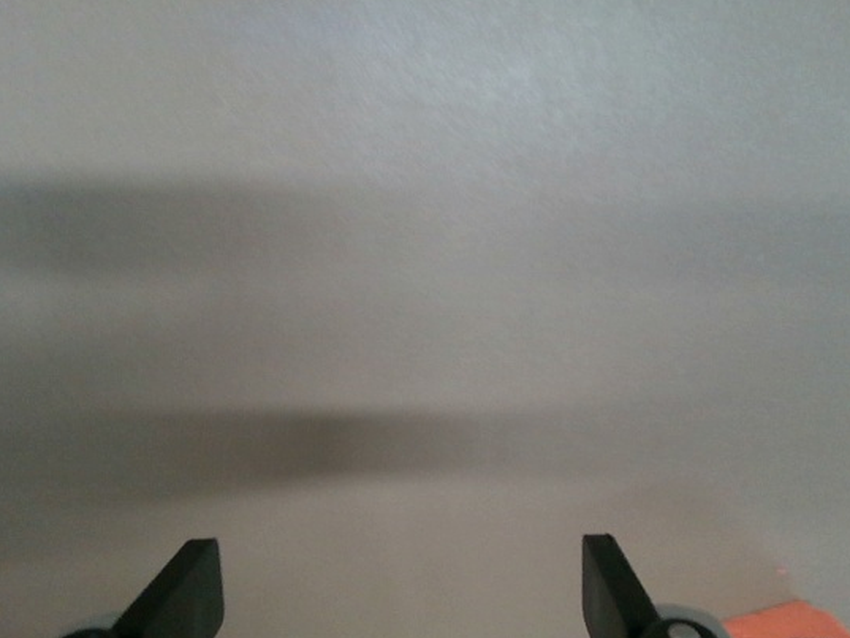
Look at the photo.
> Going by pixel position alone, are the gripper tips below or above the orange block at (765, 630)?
above
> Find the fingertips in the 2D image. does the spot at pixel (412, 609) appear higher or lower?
lower
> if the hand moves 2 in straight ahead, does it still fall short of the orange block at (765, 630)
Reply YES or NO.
YES
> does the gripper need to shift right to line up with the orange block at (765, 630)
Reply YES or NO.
YES
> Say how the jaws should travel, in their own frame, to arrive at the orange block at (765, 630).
right 6.7 in, then down 4.3 in, then forward 4.9 in
